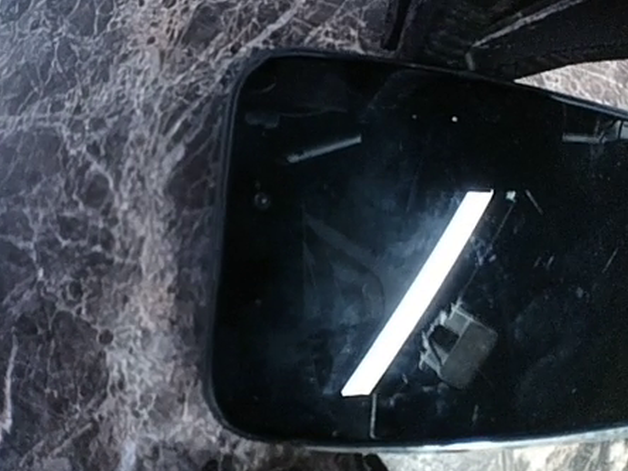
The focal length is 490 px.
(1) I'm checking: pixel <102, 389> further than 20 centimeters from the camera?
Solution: No
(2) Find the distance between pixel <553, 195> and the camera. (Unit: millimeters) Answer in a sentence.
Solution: The depth of pixel <553, 195> is 89 millimeters.
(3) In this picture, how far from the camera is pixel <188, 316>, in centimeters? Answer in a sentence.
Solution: The distance from the camera to pixel <188, 316> is 10.0 centimeters.
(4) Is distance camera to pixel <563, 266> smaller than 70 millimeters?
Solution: No
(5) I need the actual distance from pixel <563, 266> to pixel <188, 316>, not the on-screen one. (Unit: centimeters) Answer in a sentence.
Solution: The Euclidean distance from pixel <563, 266> to pixel <188, 316> measures 7.8 centimeters.
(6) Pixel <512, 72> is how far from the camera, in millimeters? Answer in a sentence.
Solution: From where the picture was taken, pixel <512, 72> is about 92 millimeters away.
